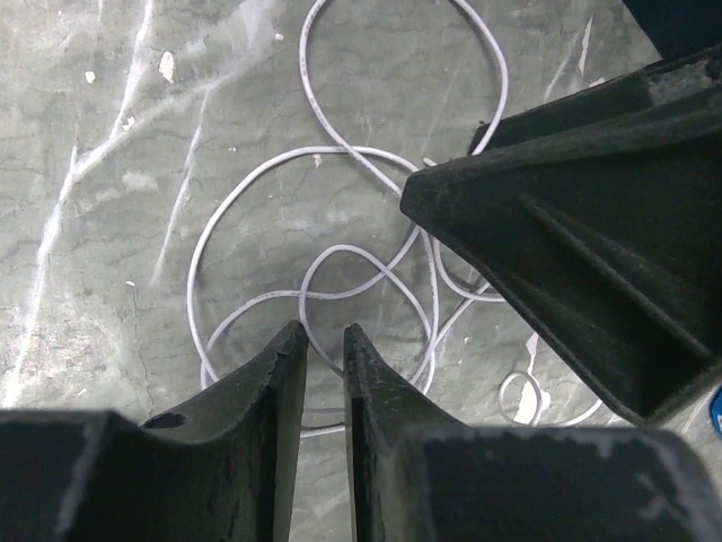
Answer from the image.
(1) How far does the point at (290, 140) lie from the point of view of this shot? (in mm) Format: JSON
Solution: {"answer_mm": 147}
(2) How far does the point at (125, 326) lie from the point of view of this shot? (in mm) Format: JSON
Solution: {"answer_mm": 146}
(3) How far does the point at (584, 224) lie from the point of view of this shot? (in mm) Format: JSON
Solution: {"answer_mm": 105}
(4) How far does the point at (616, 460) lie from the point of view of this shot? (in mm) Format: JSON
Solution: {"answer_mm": 33}
